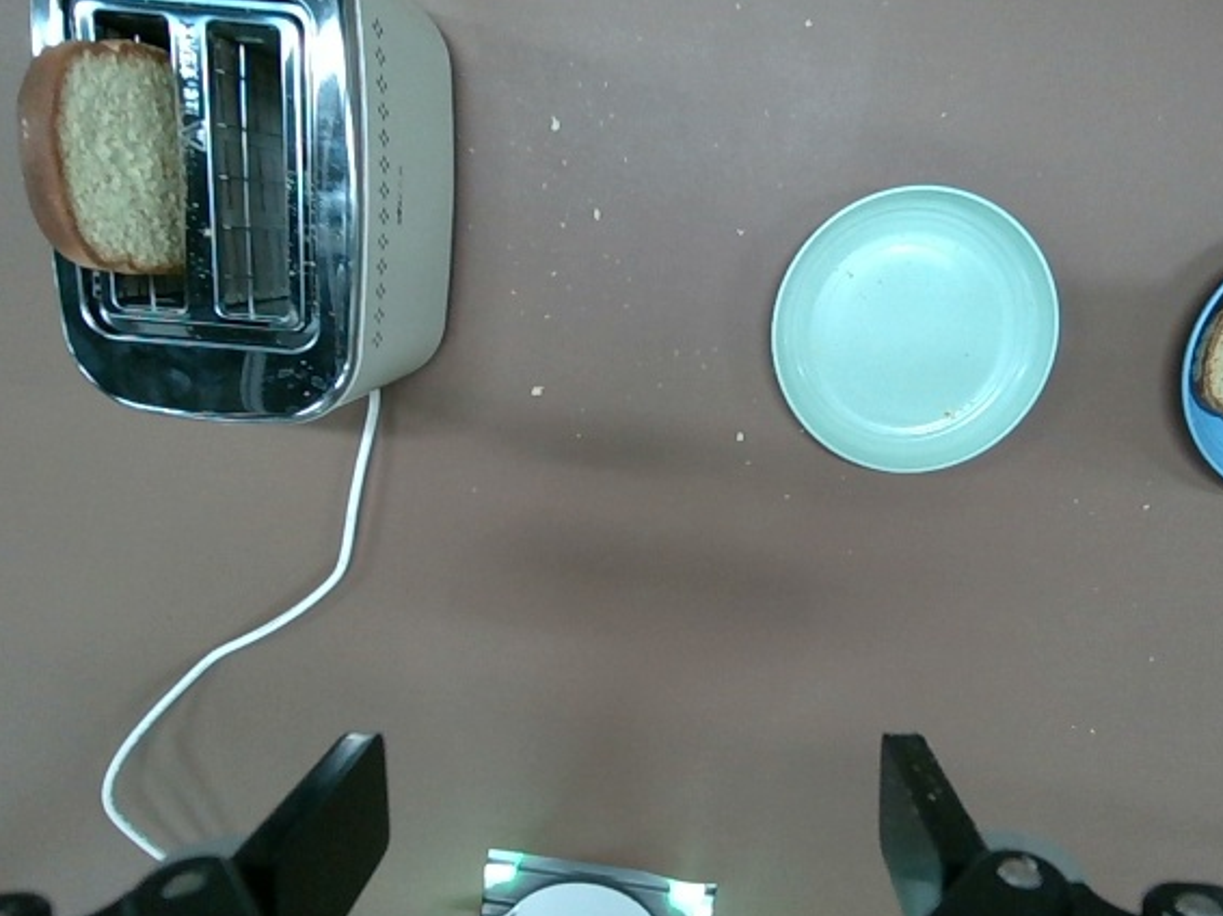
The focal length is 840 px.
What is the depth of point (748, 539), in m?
0.633
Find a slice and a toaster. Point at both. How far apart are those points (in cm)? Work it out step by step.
Slice: at (100, 100), depth ≈ 37.3 cm
Toaster: at (316, 78), depth ≈ 39.1 cm
Difference across the image ≈ 9.1 cm
Depth difference = 39.1 − 37.3 = 1.8 cm
Total distance = √(difference across the image² + depth difference²) = √(9.1² + 1.8²) = 9.3 cm
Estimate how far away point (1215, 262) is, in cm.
58.4
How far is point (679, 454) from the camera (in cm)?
61.8
